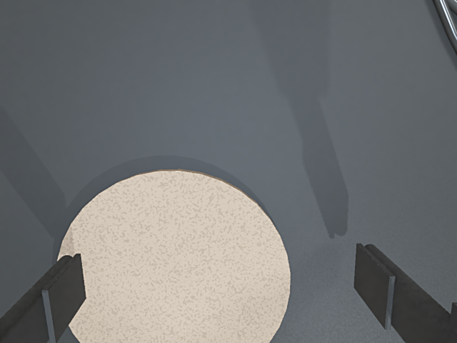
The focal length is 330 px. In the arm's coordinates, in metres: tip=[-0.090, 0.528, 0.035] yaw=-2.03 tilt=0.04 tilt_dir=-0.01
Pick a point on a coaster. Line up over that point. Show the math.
Coaster: at (178, 263)
Where the gripper would land: (221, 260)
Offset right in the picture ~ -0.017 m
Offset up in the picture ~ 0.000 m
Picture right, in the arm's axes = (cos(yaw), sin(yaw)) = (cos(-2.03), sin(-2.03)) = (-0.443, -0.896)
Picture up, in the arm's axes = (-sin(yaw), cos(yaw)) = (0.896, -0.443)
Move = offset right * picture right + offset up * picture up = -0.017 * (-0.443, -0.896) + 0.000 * (0.896, -0.443) = (0.008, 0.015) m
Target = tip + move = (-0.090, 0.528) + (0.008, 0.015) = (-0.082, 0.543) m
Length of the move = sqrt(0.008**2 + 0.015**2) = 0.017 m
Lined up already (within 0.02 m)? 0.017 < 0.02, so yes
